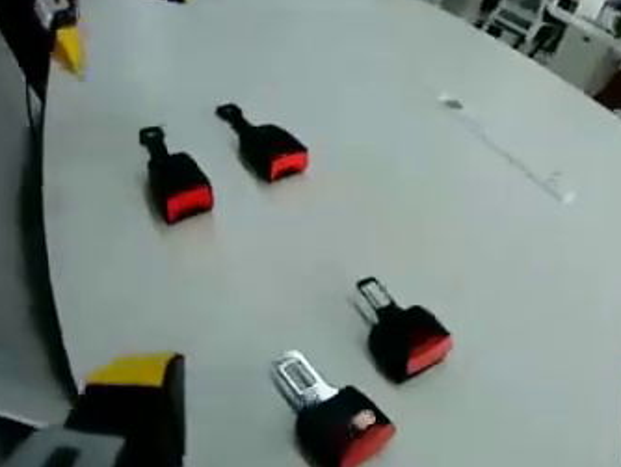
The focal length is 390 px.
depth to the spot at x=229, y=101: 48.5 centimeters
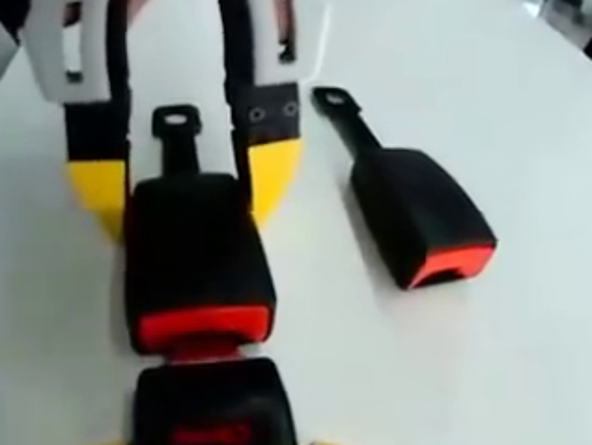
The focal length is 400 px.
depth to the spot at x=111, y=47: 10.3 centimeters
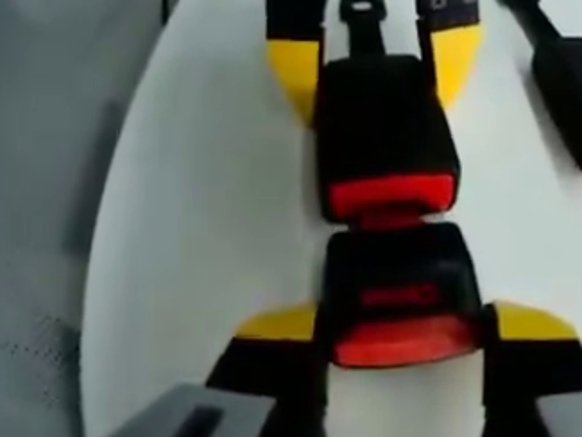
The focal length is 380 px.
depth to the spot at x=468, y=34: 11.8 centimeters
